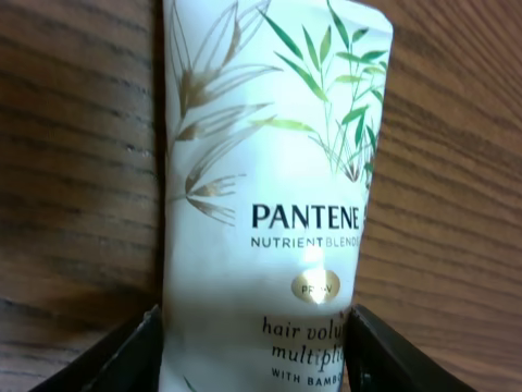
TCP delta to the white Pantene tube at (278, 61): 6 mm right; 65 mm up; 12 mm forward
